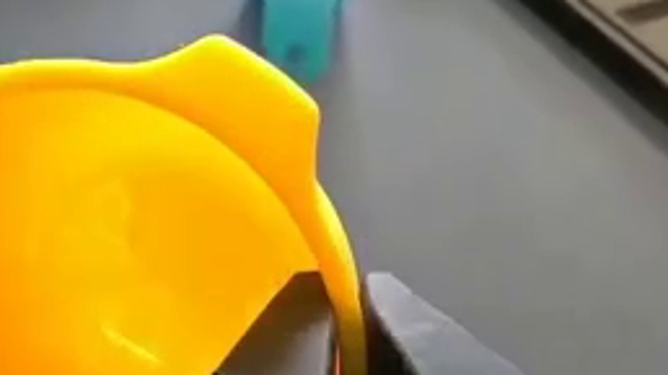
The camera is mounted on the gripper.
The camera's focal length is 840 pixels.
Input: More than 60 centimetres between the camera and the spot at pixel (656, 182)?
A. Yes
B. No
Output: B.
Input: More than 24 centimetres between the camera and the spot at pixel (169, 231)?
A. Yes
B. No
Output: B.
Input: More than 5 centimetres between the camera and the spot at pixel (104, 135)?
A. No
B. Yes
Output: B.
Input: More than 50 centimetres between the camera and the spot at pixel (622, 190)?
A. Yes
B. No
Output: B.
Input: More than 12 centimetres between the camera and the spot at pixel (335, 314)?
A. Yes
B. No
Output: B.
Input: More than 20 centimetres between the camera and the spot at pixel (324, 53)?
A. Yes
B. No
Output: A.
